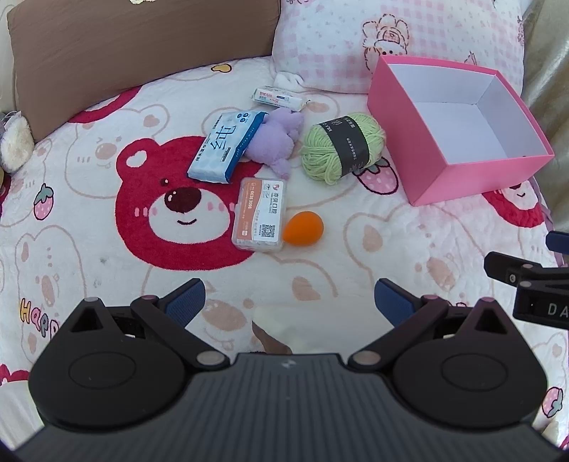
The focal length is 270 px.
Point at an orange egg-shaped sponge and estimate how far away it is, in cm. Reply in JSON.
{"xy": [305, 228], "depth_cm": 30.4}
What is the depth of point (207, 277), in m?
0.30
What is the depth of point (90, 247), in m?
0.31
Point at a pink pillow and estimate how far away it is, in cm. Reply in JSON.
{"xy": [329, 44], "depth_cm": 36.2}
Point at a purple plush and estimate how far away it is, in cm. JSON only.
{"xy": [271, 146], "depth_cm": 35.0}
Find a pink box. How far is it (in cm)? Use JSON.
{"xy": [459, 129], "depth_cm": 39.9}
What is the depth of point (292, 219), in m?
0.31
